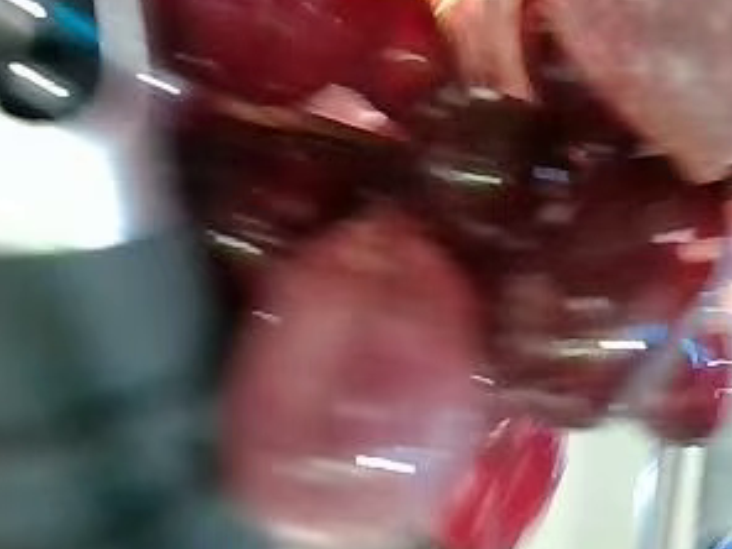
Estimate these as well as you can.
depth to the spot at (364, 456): 8 cm
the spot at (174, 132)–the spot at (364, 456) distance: 4 cm
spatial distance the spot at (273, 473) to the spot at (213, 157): 3 cm
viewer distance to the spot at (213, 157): 9 cm
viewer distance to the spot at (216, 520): 9 cm
